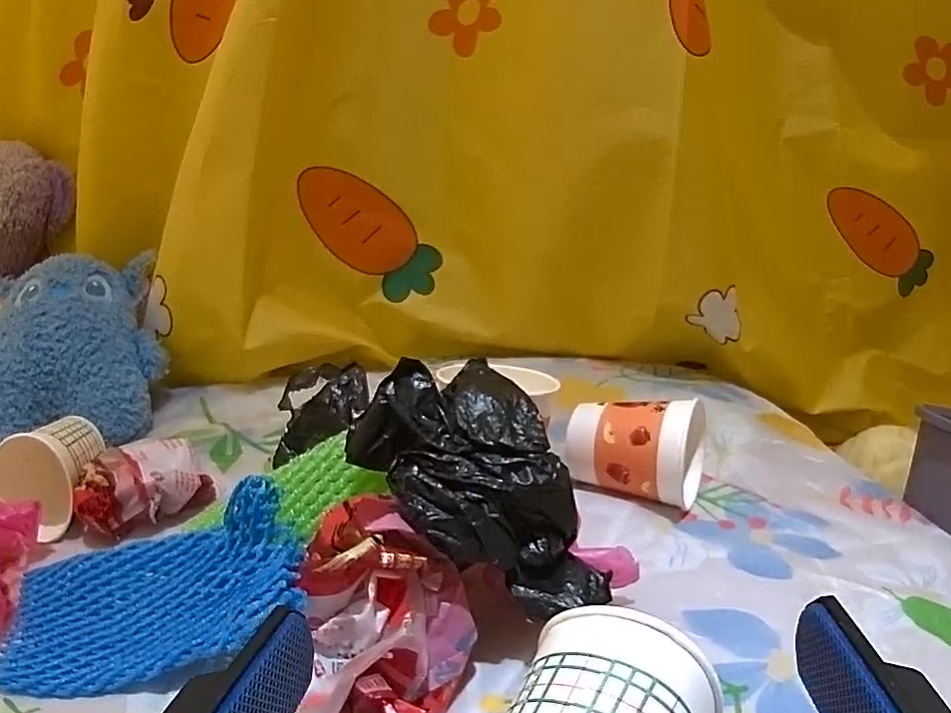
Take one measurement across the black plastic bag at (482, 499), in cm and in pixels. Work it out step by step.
Real span ≈ 6.1 cm
Edges: (434, 545), (549, 439)
Span in the image = √((549 - 434)² + (545 - 439)²) = 156 px
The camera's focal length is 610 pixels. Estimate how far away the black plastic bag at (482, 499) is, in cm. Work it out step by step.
Depth = focal length · real span / span in the image = 610 · 6.1 / 156 = 23.9 cm
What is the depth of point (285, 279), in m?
0.498
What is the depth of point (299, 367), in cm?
52.3
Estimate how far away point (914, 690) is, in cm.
7.5
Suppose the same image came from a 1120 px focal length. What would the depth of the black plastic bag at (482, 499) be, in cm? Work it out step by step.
Depth = focal length · real span / span in the image = 1120 · 6.1 / 156 = 43.8 cm
